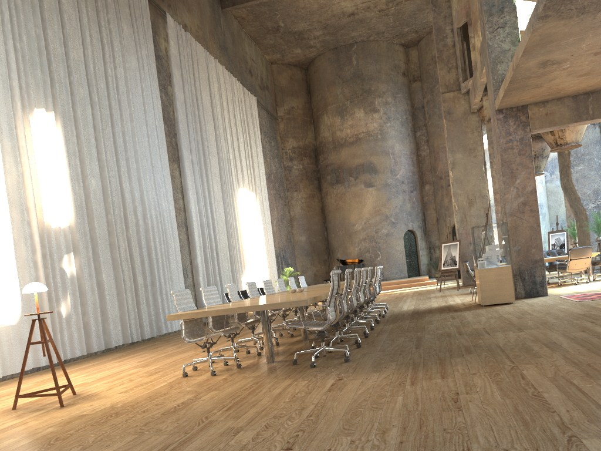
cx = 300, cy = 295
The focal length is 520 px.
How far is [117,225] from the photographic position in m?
10.8

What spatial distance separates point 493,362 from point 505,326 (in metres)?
2.38

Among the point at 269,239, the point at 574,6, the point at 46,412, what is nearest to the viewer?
the point at 46,412

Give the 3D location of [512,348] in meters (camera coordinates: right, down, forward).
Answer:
(2.17, 0.54, 5.28)

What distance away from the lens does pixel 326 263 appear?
26620mm

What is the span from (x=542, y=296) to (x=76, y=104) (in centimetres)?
989

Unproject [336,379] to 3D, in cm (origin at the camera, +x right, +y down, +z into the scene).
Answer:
(33, 79, 486)

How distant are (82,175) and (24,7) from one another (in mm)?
2879

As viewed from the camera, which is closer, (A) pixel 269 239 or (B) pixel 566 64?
(B) pixel 566 64

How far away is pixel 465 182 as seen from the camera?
56.5 feet

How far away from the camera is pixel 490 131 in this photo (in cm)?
1789

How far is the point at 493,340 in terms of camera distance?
589cm

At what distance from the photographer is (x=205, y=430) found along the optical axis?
11.9 ft

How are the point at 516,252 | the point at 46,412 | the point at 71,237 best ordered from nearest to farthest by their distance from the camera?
1. the point at 46,412
2. the point at 71,237
3. the point at 516,252

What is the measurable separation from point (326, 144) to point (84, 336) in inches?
735

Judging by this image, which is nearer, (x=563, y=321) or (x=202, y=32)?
(x=563, y=321)

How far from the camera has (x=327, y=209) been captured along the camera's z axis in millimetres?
26141

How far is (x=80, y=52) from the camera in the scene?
33.5 feet

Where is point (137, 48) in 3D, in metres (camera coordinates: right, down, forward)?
(-3.90, -5.91, 12.36)

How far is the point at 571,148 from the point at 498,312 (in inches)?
338

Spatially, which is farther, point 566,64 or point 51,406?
point 566,64

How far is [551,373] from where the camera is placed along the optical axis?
13.3ft

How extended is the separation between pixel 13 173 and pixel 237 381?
18.2 feet
